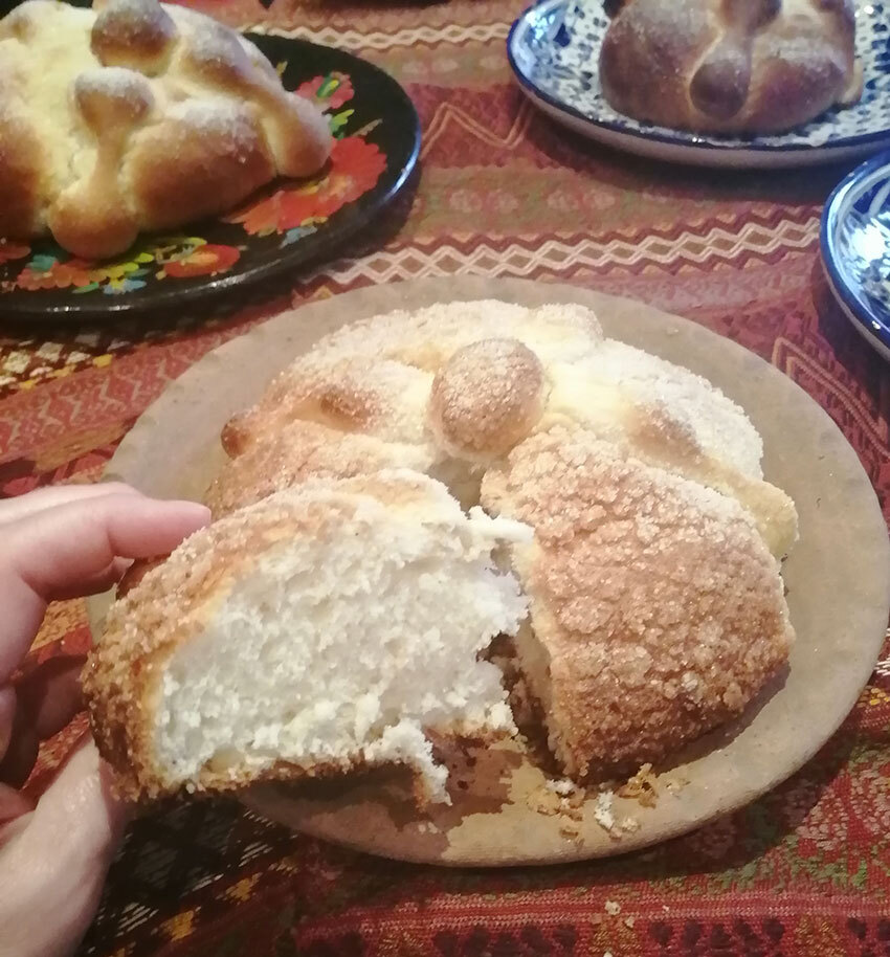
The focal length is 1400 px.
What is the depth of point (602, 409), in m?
0.358
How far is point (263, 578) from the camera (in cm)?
29.5
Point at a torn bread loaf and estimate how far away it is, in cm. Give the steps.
Location: (583, 494)
Endpoints: (301, 358), (787, 651)
Span in pixels = √((787 - 301)² + (651 - 358)²) = 567 px
Actual span ≈ 14.0 cm
Depth = focal length · actual span / span in pixels = 1400 · 14.0 / 567 = 34.6 cm
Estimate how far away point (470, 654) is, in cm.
31.7
